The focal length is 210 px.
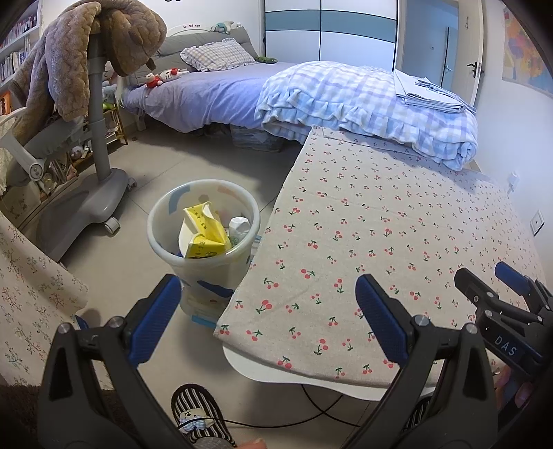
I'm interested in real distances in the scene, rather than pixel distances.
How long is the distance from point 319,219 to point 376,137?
1.226ft

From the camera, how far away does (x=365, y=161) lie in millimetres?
439

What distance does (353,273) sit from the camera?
0.801 ft

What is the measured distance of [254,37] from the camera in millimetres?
2002

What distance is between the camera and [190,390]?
0.330 m

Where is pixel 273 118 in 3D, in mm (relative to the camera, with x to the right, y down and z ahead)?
(17, -316, 630)

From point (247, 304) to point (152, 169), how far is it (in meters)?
1.045

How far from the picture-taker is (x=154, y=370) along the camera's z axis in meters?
0.369

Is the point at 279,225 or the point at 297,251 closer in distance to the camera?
the point at 297,251

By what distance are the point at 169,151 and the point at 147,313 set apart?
1288mm

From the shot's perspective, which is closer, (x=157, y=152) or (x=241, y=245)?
(x=241, y=245)

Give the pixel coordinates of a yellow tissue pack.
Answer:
(202,235)

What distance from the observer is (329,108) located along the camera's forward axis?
0.526 metres

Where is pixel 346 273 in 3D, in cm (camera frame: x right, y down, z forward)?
(9.7, 7.0, 24.4)

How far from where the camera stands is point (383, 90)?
45.1cm

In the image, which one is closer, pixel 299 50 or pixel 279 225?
pixel 279 225

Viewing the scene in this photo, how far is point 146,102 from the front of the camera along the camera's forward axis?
1.059m

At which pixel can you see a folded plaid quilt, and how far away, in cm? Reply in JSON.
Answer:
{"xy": [363, 100], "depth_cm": 47.2}

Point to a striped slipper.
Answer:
[196,411]

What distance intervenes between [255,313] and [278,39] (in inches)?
118.65

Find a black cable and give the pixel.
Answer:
(322, 411)

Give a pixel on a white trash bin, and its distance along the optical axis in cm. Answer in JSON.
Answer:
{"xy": [166, 221], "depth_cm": 35.8}

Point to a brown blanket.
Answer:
(70, 63)
